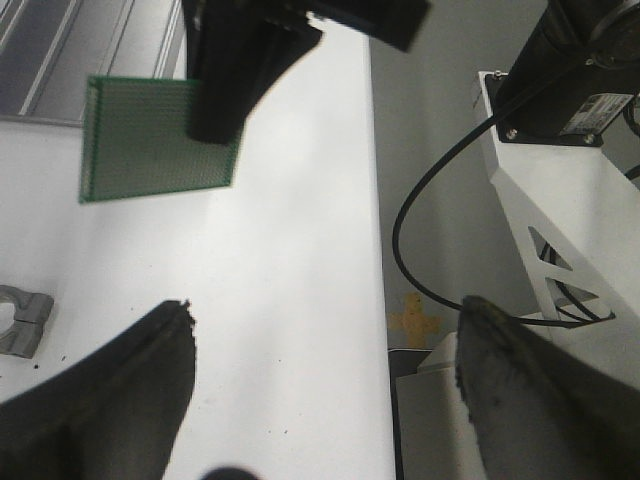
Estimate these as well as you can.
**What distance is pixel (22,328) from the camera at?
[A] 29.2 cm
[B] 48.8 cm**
A

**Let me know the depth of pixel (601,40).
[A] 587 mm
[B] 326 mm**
B

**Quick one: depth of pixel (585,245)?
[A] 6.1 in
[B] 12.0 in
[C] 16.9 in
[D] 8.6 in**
C

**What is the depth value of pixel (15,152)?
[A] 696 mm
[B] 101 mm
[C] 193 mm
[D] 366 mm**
D

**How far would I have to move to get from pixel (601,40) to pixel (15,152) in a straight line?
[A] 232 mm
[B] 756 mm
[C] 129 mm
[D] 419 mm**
D

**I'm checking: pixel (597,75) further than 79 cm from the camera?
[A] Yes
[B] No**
B

